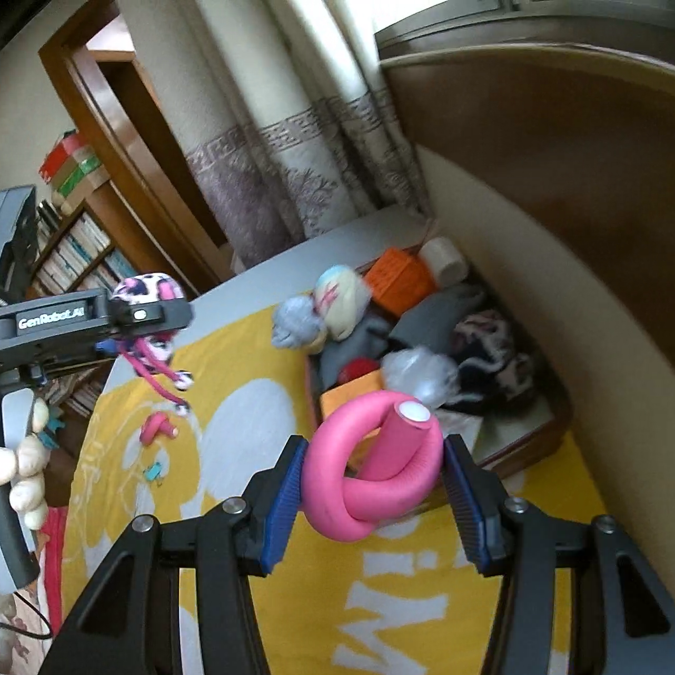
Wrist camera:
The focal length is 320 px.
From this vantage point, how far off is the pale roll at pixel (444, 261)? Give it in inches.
It's about 11.3 inches away.

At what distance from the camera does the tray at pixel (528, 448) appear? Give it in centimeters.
I'd estimate 18.4 centimeters.

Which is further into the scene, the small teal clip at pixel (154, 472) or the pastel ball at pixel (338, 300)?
The farther one is the small teal clip.

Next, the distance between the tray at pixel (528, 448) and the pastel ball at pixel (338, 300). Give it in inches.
About 7.4 inches.

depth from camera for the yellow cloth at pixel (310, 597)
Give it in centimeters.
Estimated at 20.3 centimeters.

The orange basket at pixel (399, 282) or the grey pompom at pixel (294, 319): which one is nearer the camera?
The grey pompom.

